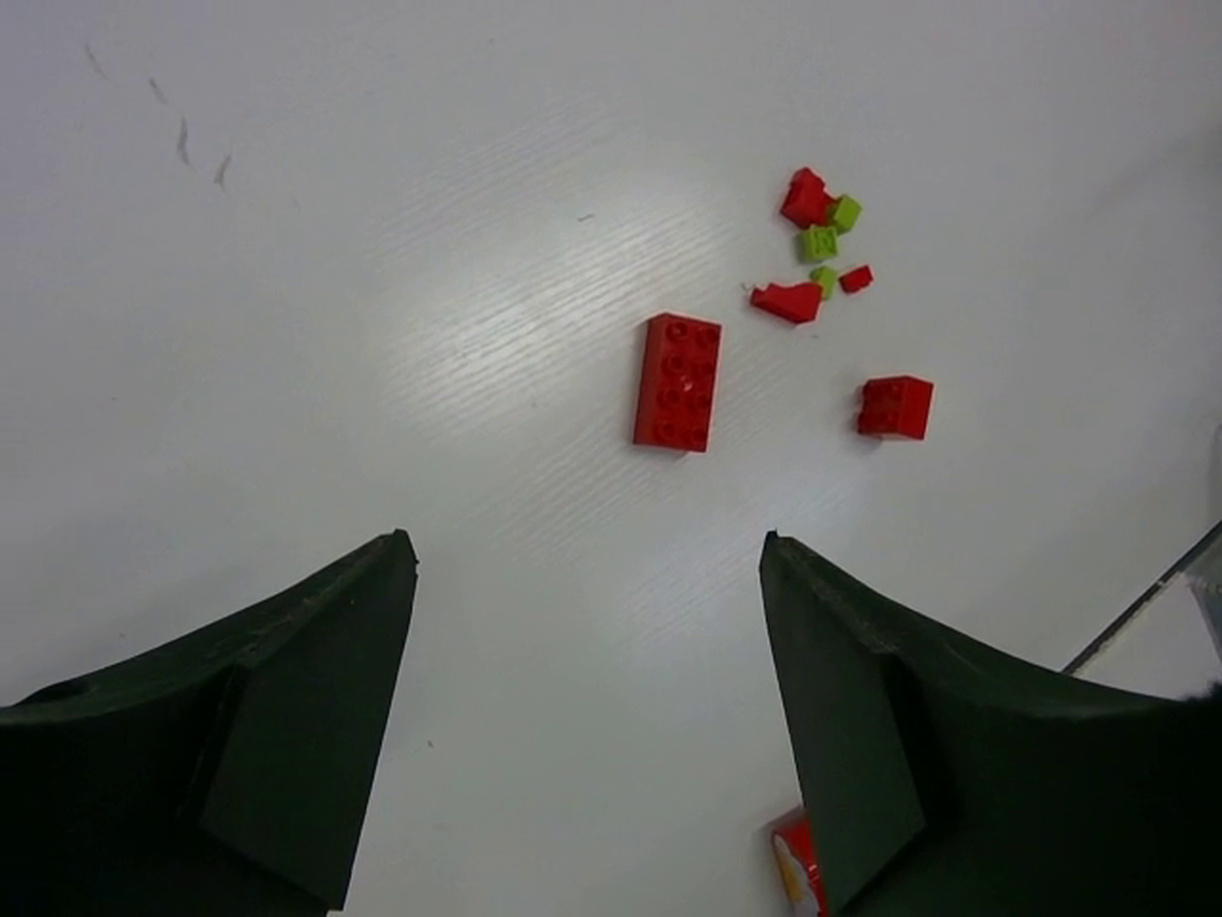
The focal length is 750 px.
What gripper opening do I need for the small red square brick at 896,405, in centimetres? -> 3.6 cm
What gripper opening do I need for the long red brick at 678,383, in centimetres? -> 3.6 cm
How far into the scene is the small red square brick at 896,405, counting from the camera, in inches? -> 15.5 in
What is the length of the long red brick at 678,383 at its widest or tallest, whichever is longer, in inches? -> 2.5 in
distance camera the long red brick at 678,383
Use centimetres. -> 35.7 cm
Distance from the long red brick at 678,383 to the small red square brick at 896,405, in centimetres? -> 12.3 cm
